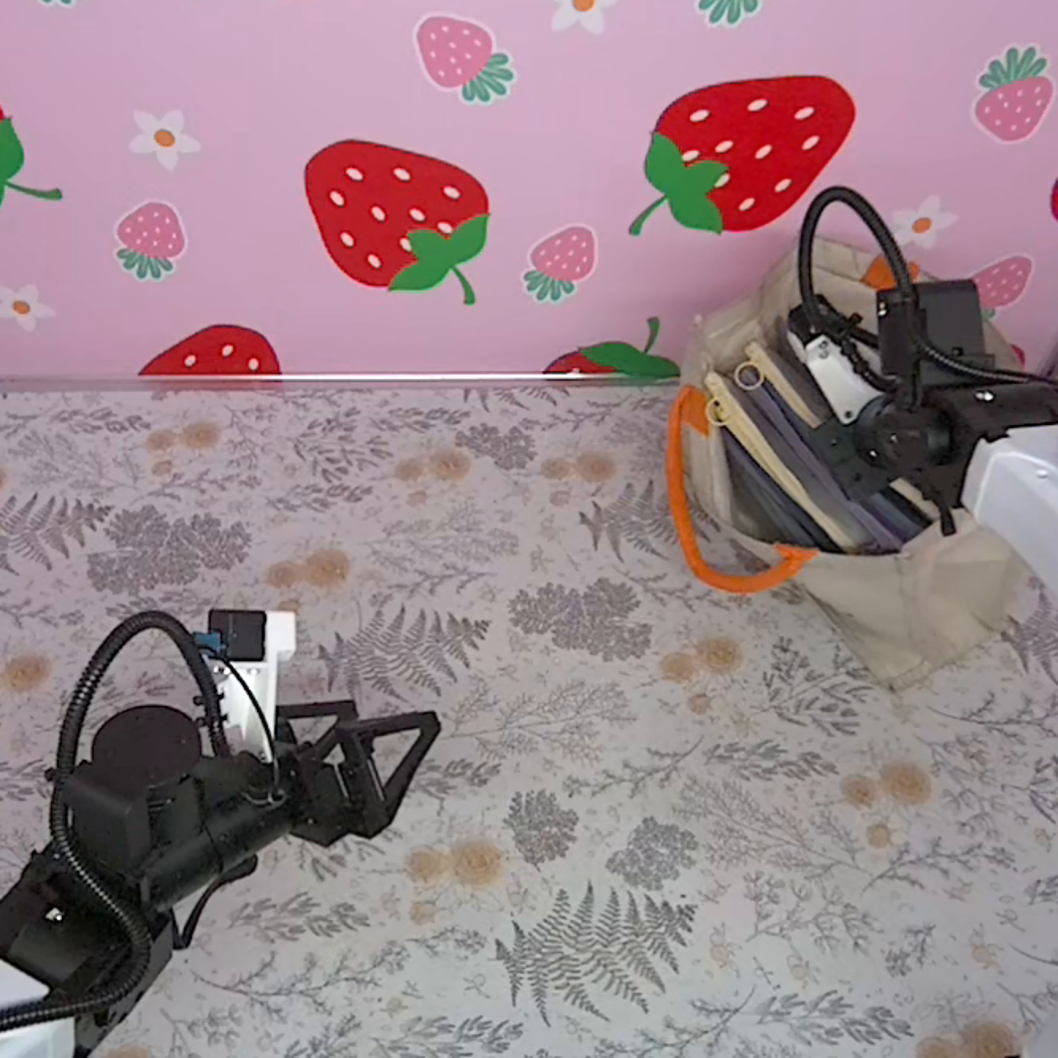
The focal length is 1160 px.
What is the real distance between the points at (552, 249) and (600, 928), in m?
0.637
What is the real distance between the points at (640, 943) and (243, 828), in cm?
35.9
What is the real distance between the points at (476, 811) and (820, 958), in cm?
28.0
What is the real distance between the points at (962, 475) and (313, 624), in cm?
58.0
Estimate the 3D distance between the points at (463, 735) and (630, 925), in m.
0.204
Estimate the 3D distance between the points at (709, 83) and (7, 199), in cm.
65.8
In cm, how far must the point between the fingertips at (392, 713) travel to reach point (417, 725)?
5.4
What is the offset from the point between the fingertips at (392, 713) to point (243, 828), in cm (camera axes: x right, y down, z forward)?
-8.2, 4.9, -9.8
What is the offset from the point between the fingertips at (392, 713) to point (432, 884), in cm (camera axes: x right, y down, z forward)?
2.5, 15.7, 12.6
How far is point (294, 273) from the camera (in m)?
1.176
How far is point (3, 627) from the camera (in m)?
1.049
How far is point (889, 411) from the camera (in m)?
0.790
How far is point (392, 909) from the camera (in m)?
0.885
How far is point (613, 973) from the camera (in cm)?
85.8
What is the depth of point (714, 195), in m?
1.100
